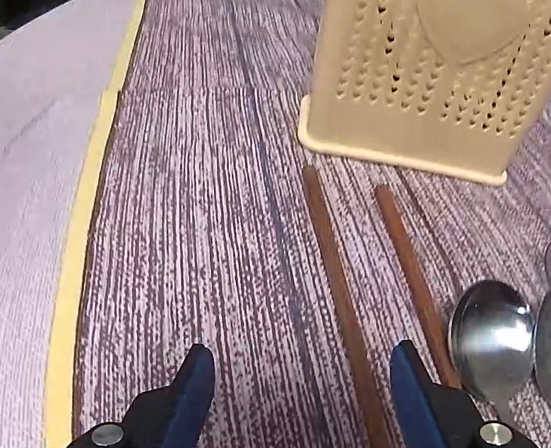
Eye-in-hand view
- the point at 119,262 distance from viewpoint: 17.3 cm
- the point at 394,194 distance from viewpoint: 22.2 cm
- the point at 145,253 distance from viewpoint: 17.8 cm
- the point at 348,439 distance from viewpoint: 13.2 cm
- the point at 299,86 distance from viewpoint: 28.9 cm
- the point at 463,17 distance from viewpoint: 17.1 cm
